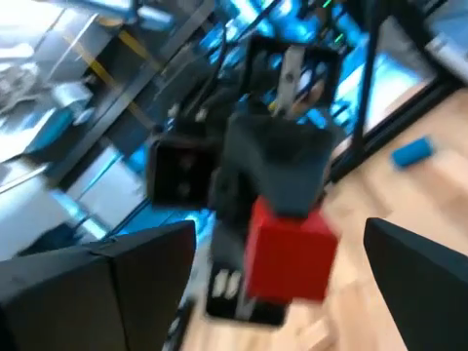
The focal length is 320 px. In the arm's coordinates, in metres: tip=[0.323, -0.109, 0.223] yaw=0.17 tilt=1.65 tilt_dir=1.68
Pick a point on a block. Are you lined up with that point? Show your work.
Block: at (290, 249)
Where the gripper would land if lowered vertically: (288, 246)
Offset right in the image ~ -0.001 m
Offset up in the image ~ 0.002 m
Image right, in the arm's axes = (cos(yaw), sin(yaw)) = (cos(0.17), sin(0.17)) = (0.986, 0.169)
Image up, in the arm's axes = (-sin(yaw), cos(yaw)) = (-0.169, 0.986)
Move = offset right * image right + offset up * image up = -0.001 * (0.986, 0.169) + 0.002 * (-0.169, 0.986) = (-0.001, 0.002) m
Target = tip + move = (0.323, -0.109) + (-0.001, 0.002) = (0.322, -0.107) m
Length of the move = sqrt((-0.001)**2 + 0.002**2) = 0.002 m
Lined up (within 0.02 m)? 0.002 < 0.02, so yes
